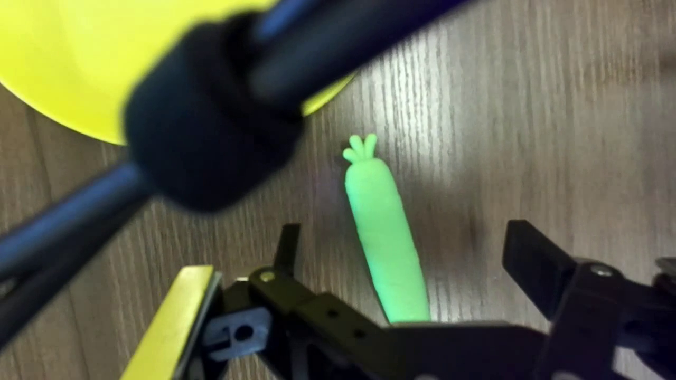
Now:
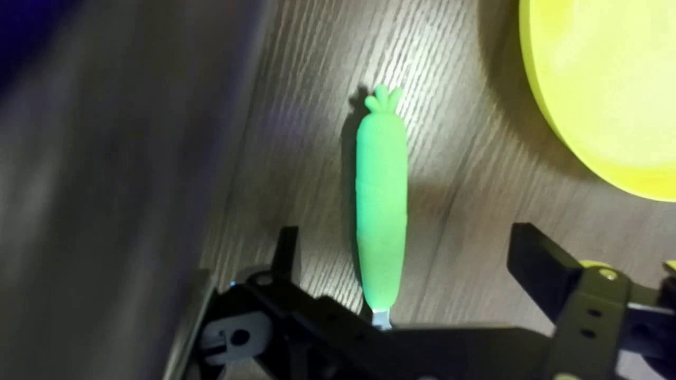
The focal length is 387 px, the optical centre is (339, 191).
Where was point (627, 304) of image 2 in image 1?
on the gripper
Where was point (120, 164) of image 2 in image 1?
out of view
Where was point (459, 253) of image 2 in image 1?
[96, 275]
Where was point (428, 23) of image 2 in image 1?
out of view
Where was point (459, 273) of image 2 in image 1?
[108, 296]
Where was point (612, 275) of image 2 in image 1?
on the gripper
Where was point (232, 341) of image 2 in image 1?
on the gripper
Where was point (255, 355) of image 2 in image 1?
on the gripper
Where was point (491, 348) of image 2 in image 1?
on the gripper
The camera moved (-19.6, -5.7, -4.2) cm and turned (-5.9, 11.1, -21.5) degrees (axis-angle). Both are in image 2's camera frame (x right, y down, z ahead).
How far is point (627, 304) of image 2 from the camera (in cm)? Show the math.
Match in image 1: it moves with the camera, so can't triangulate
Depth ≈ 10.8 cm
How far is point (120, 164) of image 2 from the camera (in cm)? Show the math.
Match in image 1: out of view, so can't triangulate
Depth ≈ 14.5 cm
